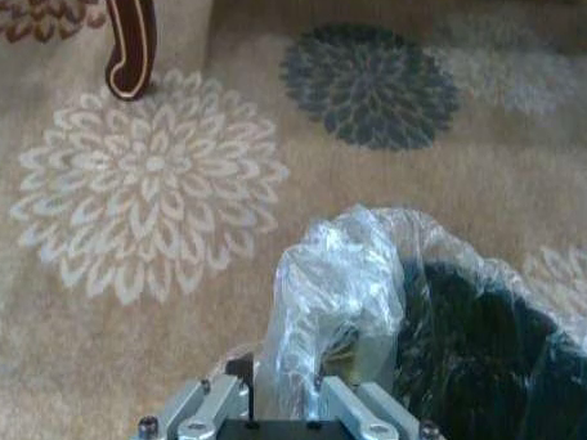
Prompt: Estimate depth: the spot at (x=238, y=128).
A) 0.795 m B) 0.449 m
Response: A

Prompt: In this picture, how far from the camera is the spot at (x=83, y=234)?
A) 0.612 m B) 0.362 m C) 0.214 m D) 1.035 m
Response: A

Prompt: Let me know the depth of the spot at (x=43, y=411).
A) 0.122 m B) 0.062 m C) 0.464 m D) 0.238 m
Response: C

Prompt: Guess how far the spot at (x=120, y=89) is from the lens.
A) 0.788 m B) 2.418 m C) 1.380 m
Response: A

